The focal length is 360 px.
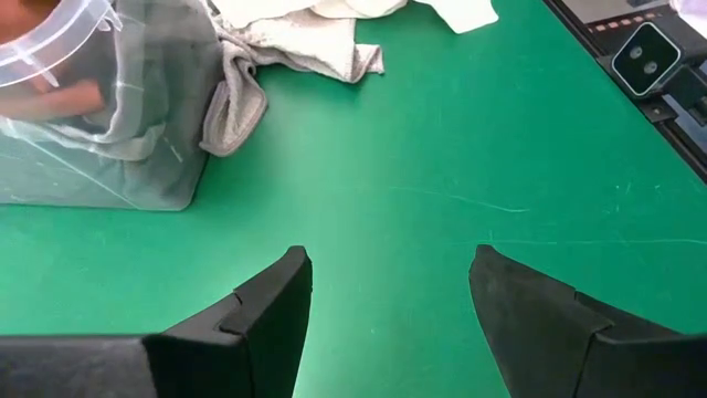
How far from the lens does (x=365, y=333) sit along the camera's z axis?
22.5cm

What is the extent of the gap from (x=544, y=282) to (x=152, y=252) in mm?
264

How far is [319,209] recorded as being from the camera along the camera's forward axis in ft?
0.888

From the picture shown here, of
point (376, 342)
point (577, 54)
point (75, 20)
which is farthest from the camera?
point (577, 54)

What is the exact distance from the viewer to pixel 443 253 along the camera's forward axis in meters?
0.249

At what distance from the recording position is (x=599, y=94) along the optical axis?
314 mm

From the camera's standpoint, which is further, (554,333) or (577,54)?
(577,54)

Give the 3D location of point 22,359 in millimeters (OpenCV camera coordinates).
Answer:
(-33, 16, 36)

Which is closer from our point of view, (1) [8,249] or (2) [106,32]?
(2) [106,32]

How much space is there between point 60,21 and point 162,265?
0.520 ft

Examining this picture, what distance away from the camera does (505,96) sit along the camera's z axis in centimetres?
31.7

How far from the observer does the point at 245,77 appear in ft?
1.057

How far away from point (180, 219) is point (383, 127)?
0.587 feet

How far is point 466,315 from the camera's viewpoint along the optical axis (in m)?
0.227

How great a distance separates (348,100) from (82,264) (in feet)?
0.807

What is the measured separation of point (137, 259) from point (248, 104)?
0.153m

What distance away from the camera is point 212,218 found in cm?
27.2

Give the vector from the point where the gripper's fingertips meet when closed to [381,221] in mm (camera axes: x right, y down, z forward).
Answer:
(8, -5, 153)

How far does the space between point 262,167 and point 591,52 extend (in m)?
0.327

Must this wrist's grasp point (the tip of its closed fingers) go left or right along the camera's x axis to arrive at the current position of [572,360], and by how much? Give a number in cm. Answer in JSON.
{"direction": "right", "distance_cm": 2.7}

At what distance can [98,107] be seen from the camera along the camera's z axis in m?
0.183

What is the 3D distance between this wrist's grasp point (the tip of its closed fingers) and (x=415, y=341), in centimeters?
13.3

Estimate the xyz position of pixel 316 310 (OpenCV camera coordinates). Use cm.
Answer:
(-2.6, 7.0, 23.4)

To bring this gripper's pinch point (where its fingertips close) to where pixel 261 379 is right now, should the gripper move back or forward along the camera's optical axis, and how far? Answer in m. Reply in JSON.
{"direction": "back", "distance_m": 0.044}

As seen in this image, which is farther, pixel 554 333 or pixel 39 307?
pixel 39 307

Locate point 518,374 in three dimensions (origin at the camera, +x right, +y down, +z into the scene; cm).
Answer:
(3.6, 3.8, 7.9)

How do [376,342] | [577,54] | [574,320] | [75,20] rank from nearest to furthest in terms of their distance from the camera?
[574,320] < [75,20] < [376,342] < [577,54]
